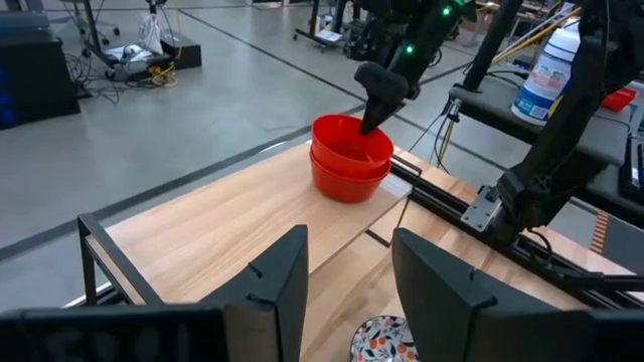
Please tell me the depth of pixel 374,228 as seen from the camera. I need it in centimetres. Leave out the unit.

65.5

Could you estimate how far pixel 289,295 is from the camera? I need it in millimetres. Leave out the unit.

71

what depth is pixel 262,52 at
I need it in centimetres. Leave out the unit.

395.6

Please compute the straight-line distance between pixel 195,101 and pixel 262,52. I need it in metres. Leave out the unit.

1.522

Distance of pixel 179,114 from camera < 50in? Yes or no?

no

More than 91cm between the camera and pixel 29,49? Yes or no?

yes

